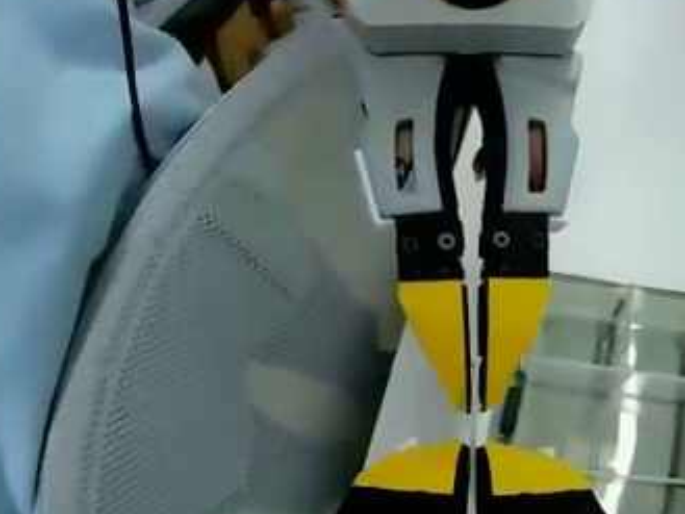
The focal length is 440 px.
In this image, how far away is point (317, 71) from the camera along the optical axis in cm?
27.4

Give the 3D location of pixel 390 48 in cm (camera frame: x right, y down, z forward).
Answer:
(1.3, -7.1, 13.9)

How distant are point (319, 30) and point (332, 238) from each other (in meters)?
0.144

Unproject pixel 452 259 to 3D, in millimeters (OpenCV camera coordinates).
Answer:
(35, 1, 136)

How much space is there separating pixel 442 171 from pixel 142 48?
0.649 feet

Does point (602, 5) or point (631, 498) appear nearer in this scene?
point (631, 498)

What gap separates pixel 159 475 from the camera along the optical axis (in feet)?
0.702

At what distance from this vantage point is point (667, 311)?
204 millimetres

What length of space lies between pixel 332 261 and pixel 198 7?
1.318 meters

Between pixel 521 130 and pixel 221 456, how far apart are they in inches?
9.87

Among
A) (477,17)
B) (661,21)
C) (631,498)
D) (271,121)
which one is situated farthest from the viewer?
(661,21)

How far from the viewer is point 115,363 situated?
20.7 cm

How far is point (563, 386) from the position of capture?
23.3 cm

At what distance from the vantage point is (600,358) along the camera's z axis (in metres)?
0.231

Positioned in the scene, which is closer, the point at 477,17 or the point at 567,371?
the point at 477,17

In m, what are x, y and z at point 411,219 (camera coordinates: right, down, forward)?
(0.022, -0.012, 0.141)

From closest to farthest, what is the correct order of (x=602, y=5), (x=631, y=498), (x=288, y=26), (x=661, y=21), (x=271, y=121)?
(x=631, y=498), (x=271, y=121), (x=661, y=21), (x=602, y=5), (x=288, y=26)

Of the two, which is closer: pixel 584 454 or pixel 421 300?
pixel 421 300

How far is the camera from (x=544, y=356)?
24.5cm

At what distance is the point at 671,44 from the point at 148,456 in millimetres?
592

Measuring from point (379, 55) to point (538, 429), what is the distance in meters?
0.217

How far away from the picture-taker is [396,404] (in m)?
0.269

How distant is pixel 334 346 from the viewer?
32.4 cm
